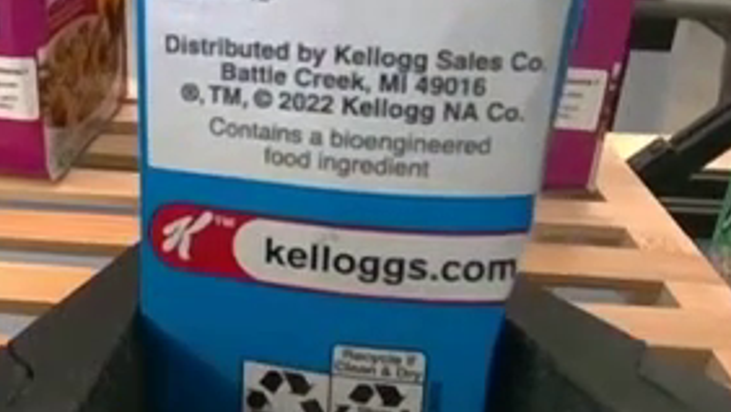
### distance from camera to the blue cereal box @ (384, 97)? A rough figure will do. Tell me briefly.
It's roughly 7 centimetres from the lens.

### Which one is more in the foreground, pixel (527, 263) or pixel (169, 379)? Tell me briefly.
Pixel (169, 379), by the look of it.

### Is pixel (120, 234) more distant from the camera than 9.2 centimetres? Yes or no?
yes

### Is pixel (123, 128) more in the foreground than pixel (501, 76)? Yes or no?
no

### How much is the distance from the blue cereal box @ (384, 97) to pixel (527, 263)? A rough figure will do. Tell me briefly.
It's about 16 centimetres.

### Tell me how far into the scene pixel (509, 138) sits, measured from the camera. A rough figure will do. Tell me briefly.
Approximately 7 centimetres.

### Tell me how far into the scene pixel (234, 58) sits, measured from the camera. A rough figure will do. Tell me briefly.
That's 7 centimetres.

